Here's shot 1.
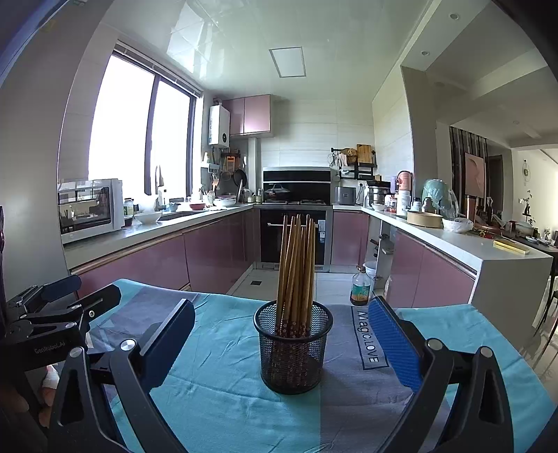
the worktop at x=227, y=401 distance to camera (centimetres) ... 20
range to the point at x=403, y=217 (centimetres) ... 136
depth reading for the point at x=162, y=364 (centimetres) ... 7
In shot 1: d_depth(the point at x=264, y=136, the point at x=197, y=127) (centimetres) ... 57
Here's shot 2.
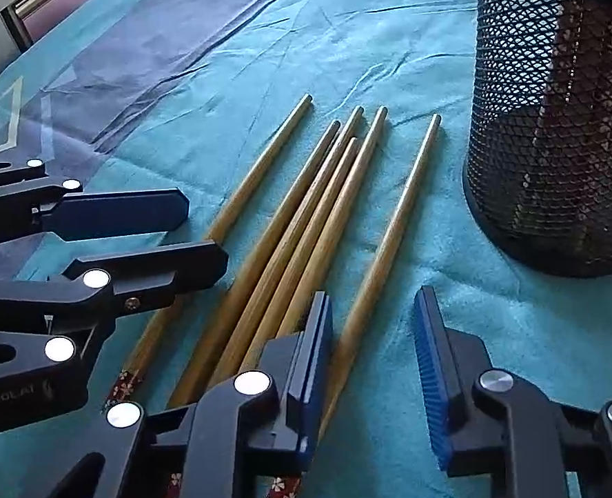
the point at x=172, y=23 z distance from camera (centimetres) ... 29
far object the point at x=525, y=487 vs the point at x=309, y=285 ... point at x=309, y=285
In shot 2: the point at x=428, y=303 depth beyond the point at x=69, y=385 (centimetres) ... 3
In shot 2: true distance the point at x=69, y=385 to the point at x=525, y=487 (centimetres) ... 9
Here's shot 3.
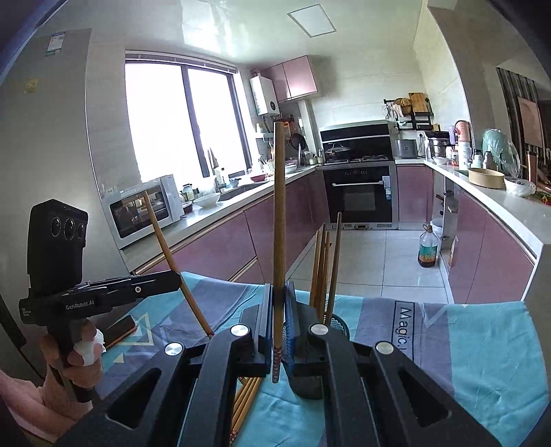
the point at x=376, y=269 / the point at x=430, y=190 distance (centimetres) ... 105
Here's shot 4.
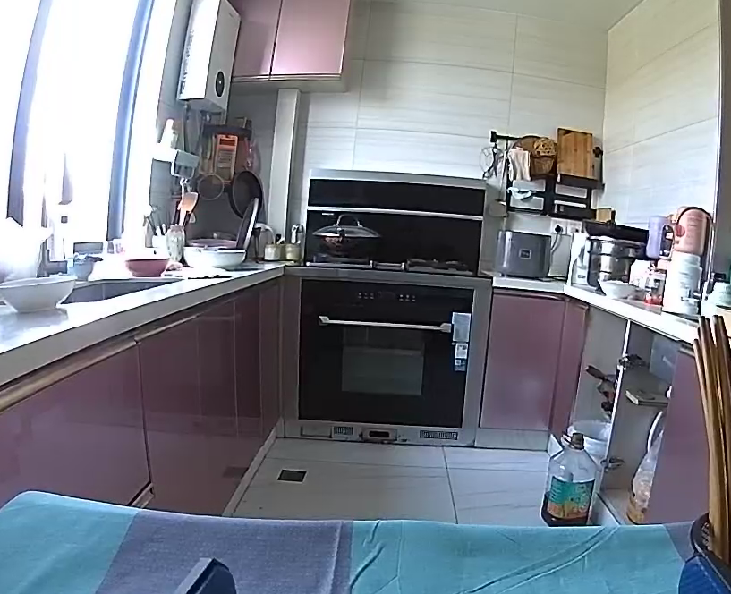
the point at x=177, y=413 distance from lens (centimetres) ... 123
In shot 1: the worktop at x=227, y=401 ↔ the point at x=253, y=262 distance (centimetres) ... 244
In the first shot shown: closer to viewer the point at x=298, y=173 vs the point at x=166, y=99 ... point at x=166, y=99
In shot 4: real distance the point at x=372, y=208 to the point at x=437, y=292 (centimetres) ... 65
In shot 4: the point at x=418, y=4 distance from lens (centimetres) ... 283
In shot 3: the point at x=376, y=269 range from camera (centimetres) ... 163
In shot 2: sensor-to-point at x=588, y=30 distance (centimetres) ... 6
